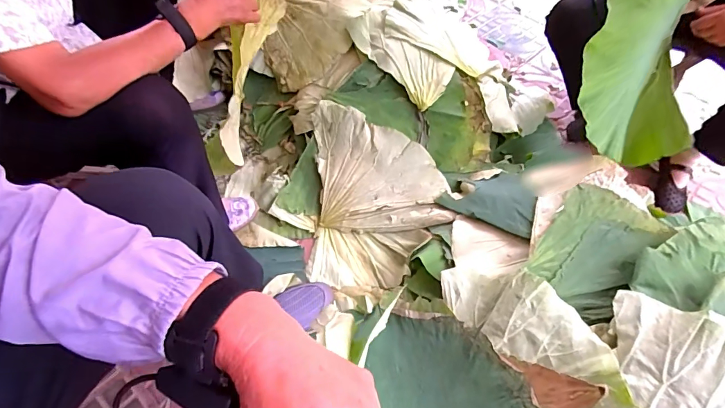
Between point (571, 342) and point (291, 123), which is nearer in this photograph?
point (571, 342)

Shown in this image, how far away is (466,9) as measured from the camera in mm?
1752

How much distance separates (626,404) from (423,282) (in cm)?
38.1

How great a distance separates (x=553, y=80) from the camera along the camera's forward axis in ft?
4.807

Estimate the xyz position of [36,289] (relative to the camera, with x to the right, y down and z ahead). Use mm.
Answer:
(-215, 56, 270)

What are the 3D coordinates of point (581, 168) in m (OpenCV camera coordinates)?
(0.456, -0.073, 0.853)

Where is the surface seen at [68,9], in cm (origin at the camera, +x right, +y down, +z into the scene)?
(-52.3, -34.6, 72.9)

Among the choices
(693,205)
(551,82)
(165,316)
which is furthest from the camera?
(551,82)

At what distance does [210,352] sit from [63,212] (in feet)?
0.504

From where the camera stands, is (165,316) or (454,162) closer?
(165,316)

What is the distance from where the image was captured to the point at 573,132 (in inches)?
51.19

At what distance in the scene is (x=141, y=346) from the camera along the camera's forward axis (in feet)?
0.951

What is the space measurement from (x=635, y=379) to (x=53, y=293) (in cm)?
71.9

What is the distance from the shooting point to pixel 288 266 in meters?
0.922

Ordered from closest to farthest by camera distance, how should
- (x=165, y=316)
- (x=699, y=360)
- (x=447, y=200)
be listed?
1. (x=165, y=316)
2. (x=699, y=360)
3. (x=447, y=200)

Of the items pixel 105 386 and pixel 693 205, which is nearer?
pixel 105 386

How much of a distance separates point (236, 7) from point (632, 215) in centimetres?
81.8

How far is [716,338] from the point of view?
22.87 inches

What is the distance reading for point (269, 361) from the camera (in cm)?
26.4

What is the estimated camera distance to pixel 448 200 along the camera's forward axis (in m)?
0.944

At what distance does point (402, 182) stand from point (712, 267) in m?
0.599

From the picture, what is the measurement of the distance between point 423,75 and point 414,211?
1.104 ft

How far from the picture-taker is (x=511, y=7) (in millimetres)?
1859
